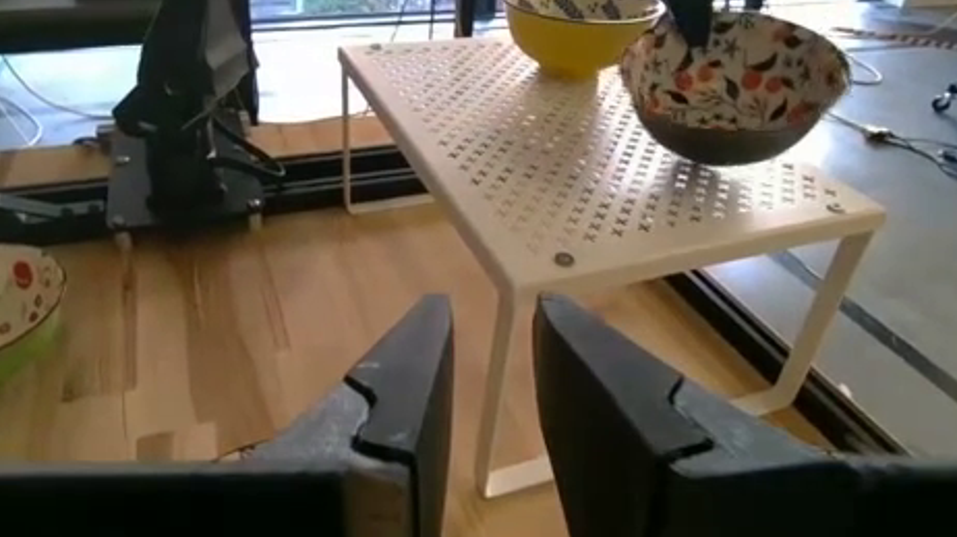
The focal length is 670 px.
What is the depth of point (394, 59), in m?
0.52
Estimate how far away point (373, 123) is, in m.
0.73
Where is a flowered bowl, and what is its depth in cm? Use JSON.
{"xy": [734, 98], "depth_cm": 40.8}
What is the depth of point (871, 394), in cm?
160.5
